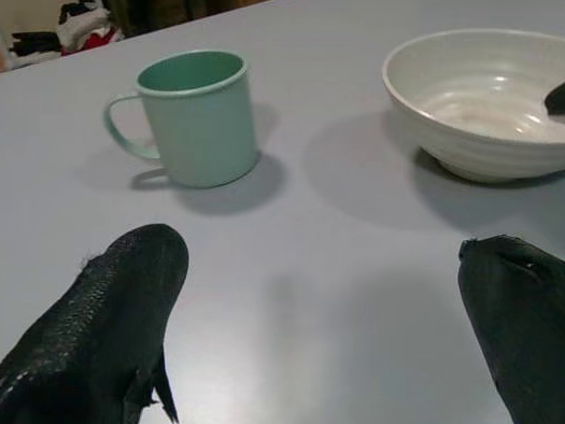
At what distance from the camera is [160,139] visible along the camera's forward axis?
0.994ft

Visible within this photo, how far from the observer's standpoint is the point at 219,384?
0.207 meters

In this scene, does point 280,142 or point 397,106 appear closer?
point 397,106

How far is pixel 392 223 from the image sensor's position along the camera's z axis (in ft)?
0.929

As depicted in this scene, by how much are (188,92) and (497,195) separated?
0.693ft

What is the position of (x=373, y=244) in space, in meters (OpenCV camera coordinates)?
(0.056, 0.020, 0.270)

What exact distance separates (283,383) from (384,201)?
0.145 metres

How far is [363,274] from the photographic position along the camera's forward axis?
25.3 centimetres

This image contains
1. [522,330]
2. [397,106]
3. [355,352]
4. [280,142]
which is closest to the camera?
[522,330]

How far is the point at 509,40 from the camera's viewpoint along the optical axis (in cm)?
33.5

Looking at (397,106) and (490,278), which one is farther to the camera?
(397,106)

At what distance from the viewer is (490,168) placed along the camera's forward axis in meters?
0.267

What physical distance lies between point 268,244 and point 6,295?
15.9 cm

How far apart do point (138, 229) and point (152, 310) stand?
0.068 ft

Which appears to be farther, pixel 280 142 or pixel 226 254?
pixel 280 142

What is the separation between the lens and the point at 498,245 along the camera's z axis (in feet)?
0.283

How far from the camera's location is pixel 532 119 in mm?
326

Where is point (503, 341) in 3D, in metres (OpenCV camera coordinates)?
(0.042, 0.025, 0.083)

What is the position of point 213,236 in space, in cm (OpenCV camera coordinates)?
(-4.5, 1.6, 28.9)

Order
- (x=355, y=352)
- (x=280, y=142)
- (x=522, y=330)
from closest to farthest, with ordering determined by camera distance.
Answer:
(x=522, y=330), (x=355, y=352), (x=280, y=142)

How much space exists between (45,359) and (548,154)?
0.261 meters

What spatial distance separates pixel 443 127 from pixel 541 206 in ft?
0.295

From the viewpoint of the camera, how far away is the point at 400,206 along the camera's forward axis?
11.61 inches
